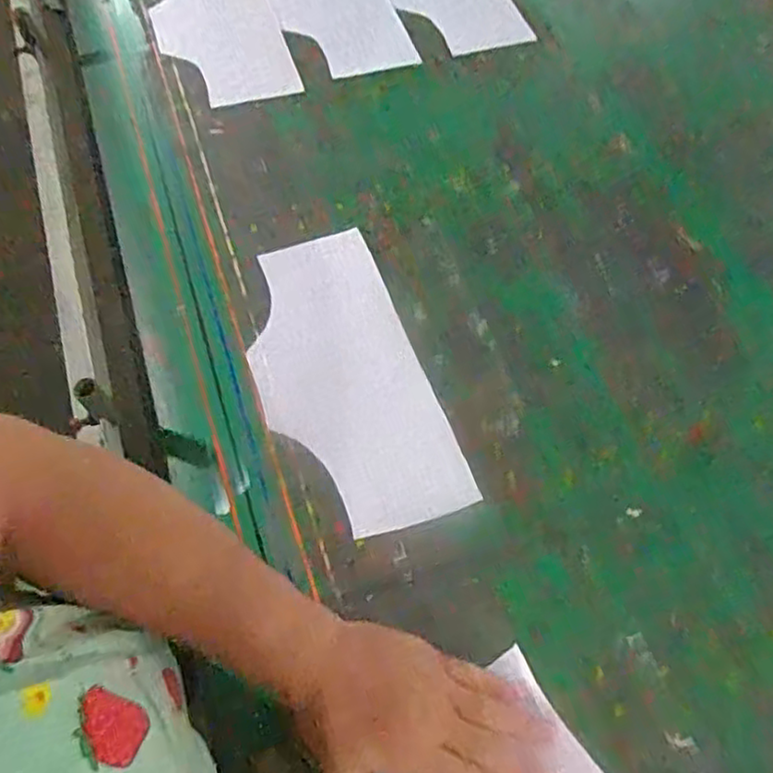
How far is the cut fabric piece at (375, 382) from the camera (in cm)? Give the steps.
Edges: (279, 248), (409, 527)
Real size ≈ 28.8 cm
Size in pixels = sqrt((409 - 279)^2 + (527 - 248)^2) = 308 px
Focal length ≈ 690 px
Depth = focal length * real size / size in pixels = 690 * 28.8 / 308 = 64.5 cm
